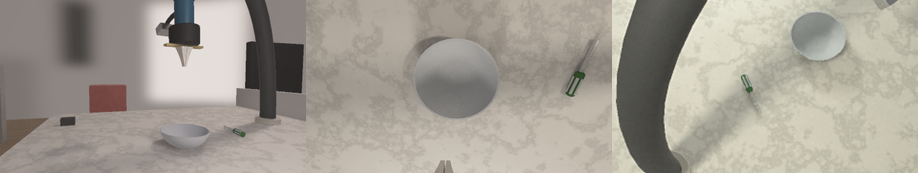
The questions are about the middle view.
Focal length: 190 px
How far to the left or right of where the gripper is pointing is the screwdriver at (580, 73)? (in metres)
About 0.205 metres right.
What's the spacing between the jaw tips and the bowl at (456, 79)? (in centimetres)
I estimate 20.6 centimetres.
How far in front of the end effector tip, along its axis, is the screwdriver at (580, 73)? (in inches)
Estimated 7.7 inches.
